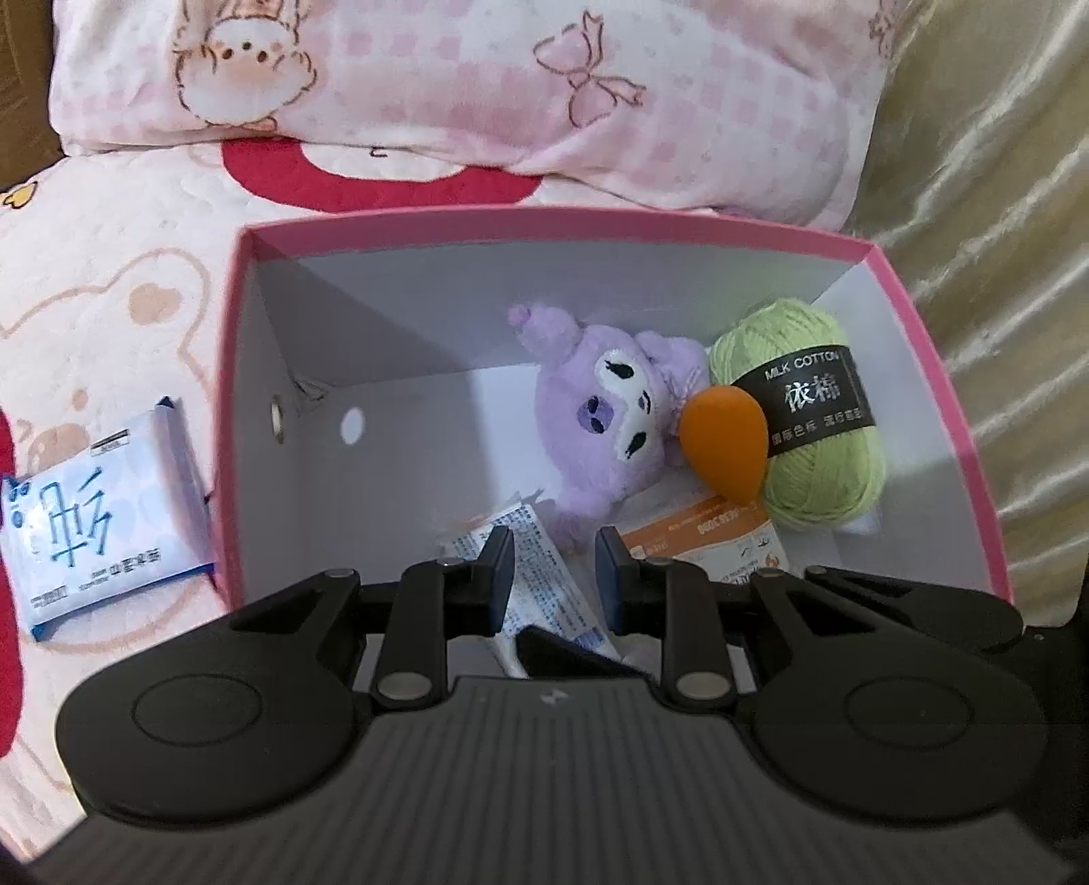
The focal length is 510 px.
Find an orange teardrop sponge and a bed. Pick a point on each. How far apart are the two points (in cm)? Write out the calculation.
Orange teardrop sponge: pixel (725, 443), depth ≈ 20.6 cm
Bed: pixel (123, 286), depth ≈ 20.1 cm
Difference in the image plane ≈ 32.2 cm
Depth difference = 20.6 - 20.1 = 0.5 cm
Total distance = sqrt(difference in the image plane^2 + depth difference^2) = sqrt(32.2^2 + 0.5^2) = 32.2 cm
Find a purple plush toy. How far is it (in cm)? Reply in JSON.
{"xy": [613, 416], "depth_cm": 21.0}
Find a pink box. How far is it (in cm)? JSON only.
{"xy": [235, 409], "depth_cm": 11.1}
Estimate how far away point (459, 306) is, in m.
0.190
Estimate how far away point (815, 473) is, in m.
0.204
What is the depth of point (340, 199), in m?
0.259
